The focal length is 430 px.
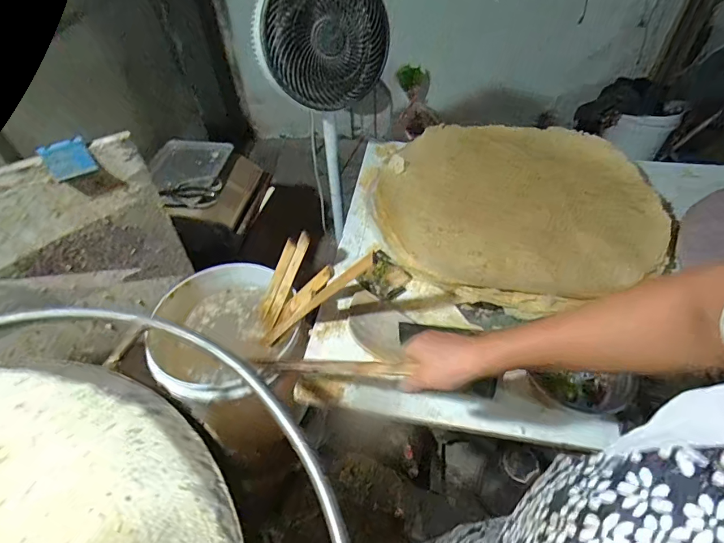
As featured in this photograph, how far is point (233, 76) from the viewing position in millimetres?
2351

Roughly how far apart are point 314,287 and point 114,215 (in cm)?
40.3

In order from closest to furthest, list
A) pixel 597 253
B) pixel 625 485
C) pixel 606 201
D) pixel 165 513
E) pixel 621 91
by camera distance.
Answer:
pixel 625 485 → pixel 165 513 → pixel 597 253 → pixel 606 201 → pixel 621 91

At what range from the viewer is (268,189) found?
1.49 m

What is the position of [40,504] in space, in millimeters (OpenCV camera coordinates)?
(-321, 233, 424)

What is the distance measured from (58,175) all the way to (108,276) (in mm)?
229

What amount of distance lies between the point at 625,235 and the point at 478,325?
38.9 centimetres

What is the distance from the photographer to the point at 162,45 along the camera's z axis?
159.7cm

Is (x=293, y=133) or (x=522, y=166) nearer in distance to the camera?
(x=522, y=166)

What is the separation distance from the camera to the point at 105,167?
0.75 meters

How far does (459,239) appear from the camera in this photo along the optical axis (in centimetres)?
88.5

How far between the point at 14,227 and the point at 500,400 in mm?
854

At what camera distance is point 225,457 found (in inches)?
37.78

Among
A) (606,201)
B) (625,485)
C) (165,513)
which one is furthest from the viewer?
(606,201)

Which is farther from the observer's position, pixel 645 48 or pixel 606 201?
pixel 645 48

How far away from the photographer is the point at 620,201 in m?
0.96

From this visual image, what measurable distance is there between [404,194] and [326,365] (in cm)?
53.3

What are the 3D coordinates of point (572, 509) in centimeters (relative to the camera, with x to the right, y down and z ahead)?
(10.1, 11.5, 20.6)

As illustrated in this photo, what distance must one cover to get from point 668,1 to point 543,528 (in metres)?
2.39

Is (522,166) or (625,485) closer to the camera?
(625,485)

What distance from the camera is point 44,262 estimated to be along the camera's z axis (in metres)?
0.78

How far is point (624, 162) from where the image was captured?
1027 millimetres

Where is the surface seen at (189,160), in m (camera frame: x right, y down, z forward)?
(-0.580, -0.371, 1.428)
